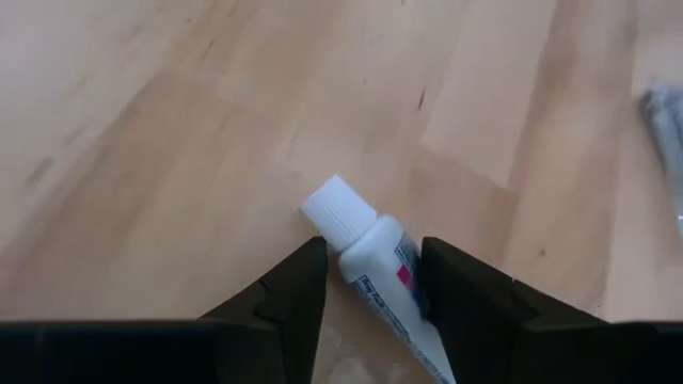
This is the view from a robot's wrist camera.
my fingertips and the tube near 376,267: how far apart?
Approx. 1.8 centimetres.

